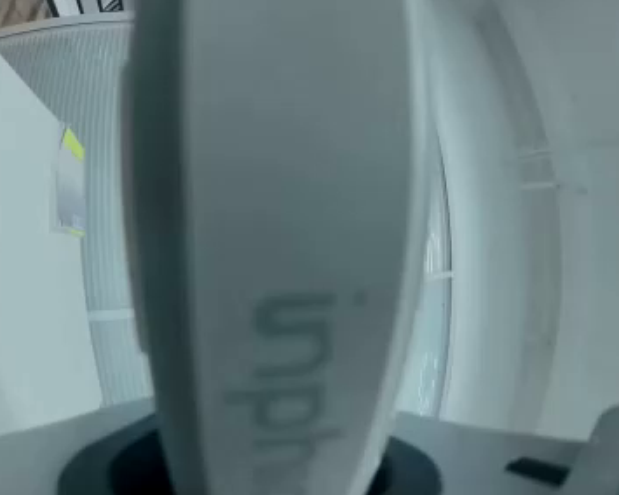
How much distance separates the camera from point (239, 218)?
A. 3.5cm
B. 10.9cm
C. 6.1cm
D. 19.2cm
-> A.
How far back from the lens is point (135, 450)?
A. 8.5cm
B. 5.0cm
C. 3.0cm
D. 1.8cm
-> B.
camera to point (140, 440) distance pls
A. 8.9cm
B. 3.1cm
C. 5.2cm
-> C.
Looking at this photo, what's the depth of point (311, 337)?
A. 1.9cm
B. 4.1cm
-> B.
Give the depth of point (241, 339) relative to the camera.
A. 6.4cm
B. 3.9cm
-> B.
